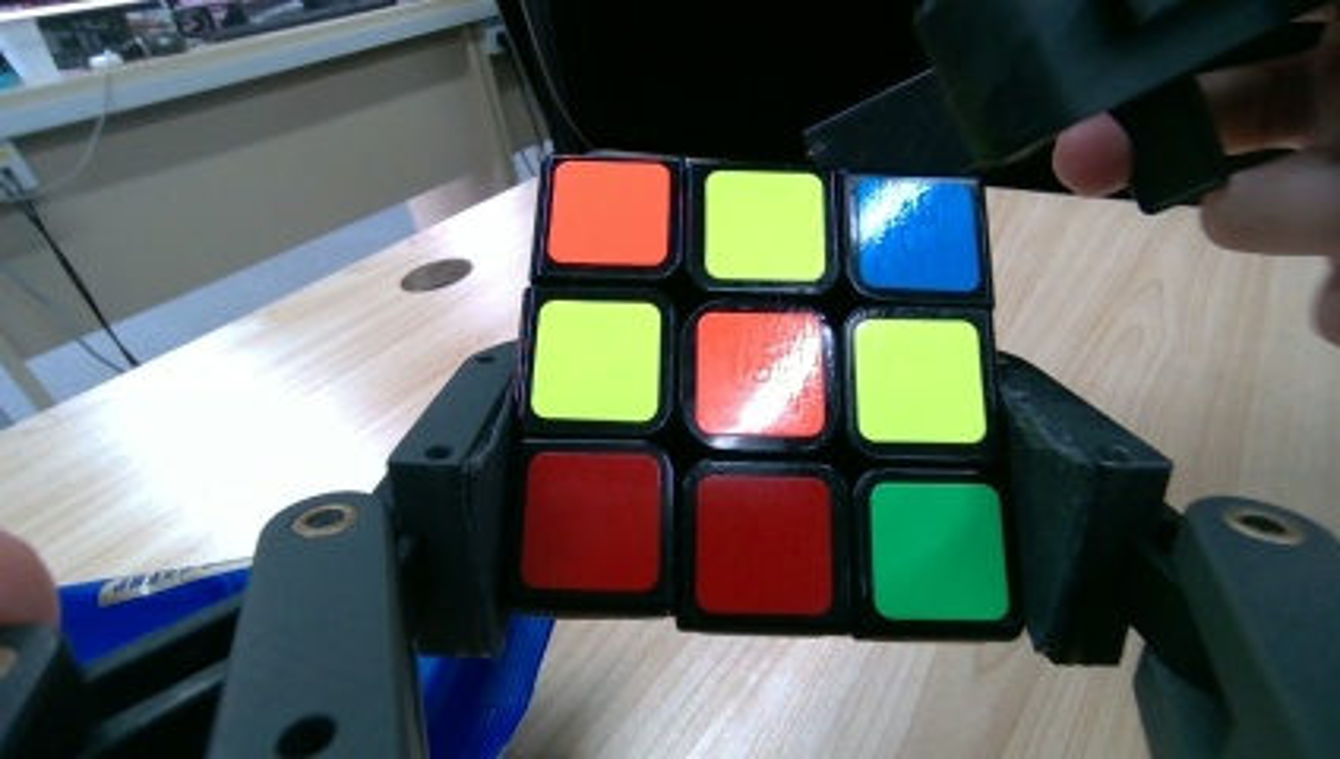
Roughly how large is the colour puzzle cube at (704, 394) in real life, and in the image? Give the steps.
True span ≈ 5.7 cm
Edge pixels: (519, 382), (995, 414)
Apparent span = √((995 − 519)² + (414 − 382)²) = 477 px
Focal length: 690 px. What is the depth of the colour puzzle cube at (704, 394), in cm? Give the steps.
Depth = focal length × true span / apparent span = 690 × 5.7 / 477 = 8.2 cm
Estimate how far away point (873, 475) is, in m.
0.08
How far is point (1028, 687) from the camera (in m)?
0.18
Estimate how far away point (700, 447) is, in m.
0.08
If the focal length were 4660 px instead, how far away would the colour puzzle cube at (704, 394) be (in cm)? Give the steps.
Depth = focal length × true span / apparent span = 4660 × 5.7 / 477 = 55.7 cm
